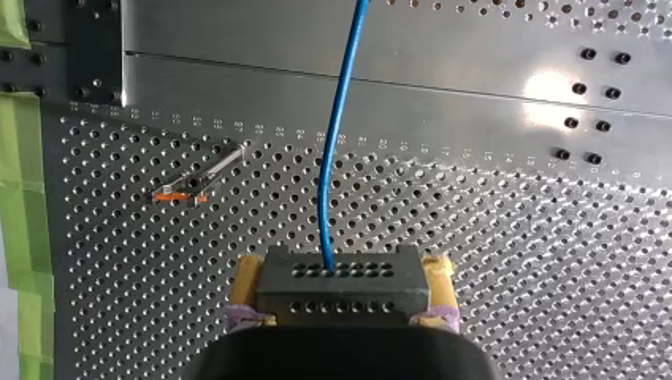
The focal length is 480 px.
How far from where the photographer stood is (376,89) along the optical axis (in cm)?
44.0

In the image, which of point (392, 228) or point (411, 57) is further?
point (392, 228)

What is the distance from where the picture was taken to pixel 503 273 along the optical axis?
48.6 cm

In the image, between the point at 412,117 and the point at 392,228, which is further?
the point at 392,228

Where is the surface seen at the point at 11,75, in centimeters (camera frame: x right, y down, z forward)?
(-31.0, -12.2, 45.3)

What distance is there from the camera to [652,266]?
476 mm

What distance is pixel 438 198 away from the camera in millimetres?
469

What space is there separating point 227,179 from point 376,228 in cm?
15.8

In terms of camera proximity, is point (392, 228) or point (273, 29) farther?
point (392, 228)

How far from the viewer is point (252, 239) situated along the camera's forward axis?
1.609 ft

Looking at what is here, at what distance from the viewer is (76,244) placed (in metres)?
0.50

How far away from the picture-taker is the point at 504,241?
47.6 centimetres

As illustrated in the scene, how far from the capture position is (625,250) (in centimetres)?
47.4

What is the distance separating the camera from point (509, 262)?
0.48 m

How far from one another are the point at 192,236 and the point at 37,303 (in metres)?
0.20

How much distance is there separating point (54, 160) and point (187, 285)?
0.595ft

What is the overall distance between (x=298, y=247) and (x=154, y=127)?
0.18 meters

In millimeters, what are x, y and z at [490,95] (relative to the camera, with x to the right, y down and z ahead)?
(140, -99, 438)

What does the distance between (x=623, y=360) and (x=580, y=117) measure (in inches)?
10.56

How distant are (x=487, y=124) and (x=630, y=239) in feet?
0.61

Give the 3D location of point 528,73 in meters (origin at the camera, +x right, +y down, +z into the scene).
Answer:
(0.170, -0.116, 0.429)
